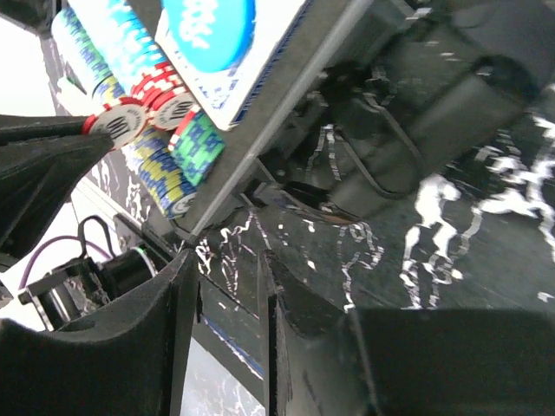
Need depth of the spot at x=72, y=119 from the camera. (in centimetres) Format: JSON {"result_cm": 18.1}
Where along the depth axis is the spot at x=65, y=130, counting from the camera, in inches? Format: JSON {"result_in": 6.9}
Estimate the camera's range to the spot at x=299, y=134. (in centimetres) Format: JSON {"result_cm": 18.8}
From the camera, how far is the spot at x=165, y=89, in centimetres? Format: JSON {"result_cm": 20.3}
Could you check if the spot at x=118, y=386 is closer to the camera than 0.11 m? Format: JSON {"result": true}
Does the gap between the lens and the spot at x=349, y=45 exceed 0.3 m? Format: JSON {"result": false}
